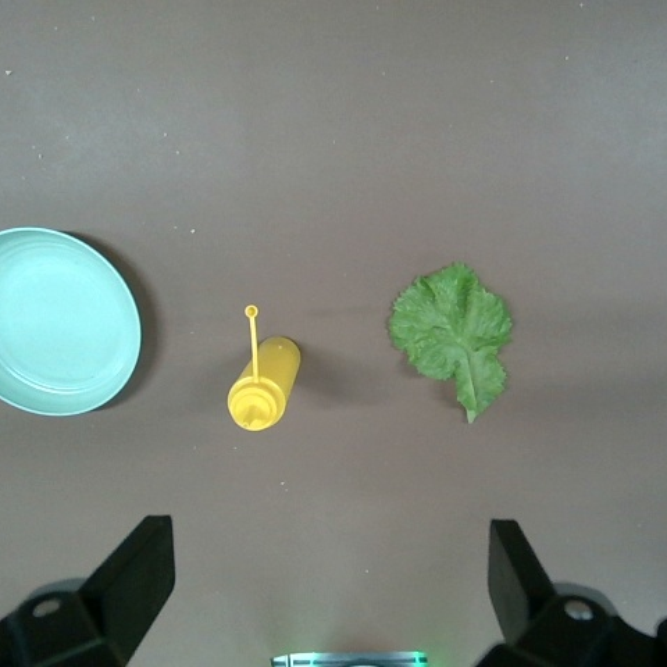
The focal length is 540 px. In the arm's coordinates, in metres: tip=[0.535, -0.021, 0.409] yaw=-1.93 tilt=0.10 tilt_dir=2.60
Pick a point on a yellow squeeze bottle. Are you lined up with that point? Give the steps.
Yellow squeeze bottle: pixel (264, 385)
Spot straight below the gripper: (364, 307)
Offset right in the image ≈ -0.079 m
Offset up in the image ≈ -0.040 m
Image right, in the arm's axes = (cos(yaw), sin(yaw)) = (cos(-1.93), sin(-1.93)) = (-0.352, -0.936)
Image up, in the arm's axes = (-sin(yaw), cos(yaw)) = (0.936, -0.352)
Move = offset right × image right + offset up × image up = -0.079 × (-0.352, -0.936) + (-0.040) × (0.936, -0.352) = (-0.010, 0.088) m
Target = tip + move = (0.535, -0.021) + (-0.010, 0.088) = (0.525, 0.067) m
Distance to move = √((-0.010)² + 0.088²) = 0.089 m
Lined up (within 0.02 m)? 0.089 ≥ 0.02, so no
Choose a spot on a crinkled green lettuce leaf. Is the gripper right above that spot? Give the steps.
Crinkled green lettuce leaf: pixel (452, 332)
Spot straight below the gripper: (364, 307)
Offset right in the image ≈ 0.091 m
Offset up in the image ≈ -0.026 m
Image right, in the arm's axes = (cos(yaw), sin(yaw)) = (cos(-1.93), sin(-1.93)) = (-0.352, -0.936)
Image up, in the arm's axes = (-sin(yaw), cos(yaw)) = (0.936, -0.352)
Move = offset right × image right + offset up × image up = 0.091 × (-0.352, -0.936) + (-0.026) × (0.936, -0.352) = (-0.056, -0.076) m
Target = tip + move = (0.535, -0.021) + (-0.056, -0.076) = (0.479, -0.097) m
Distance to move = √((-0.056)² + (-0.076)²) = 0.094 m
Lined up (within 0.02 m)? 0.094 ≥ 0.02, so no
